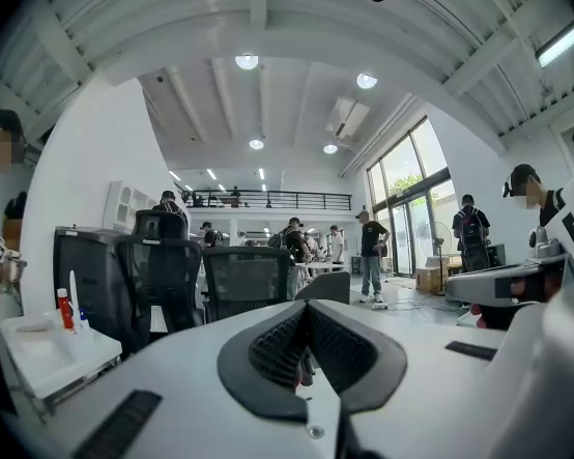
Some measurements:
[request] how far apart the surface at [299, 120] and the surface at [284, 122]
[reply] 608 millimetres.
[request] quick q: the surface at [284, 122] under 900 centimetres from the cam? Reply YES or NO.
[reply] YES.
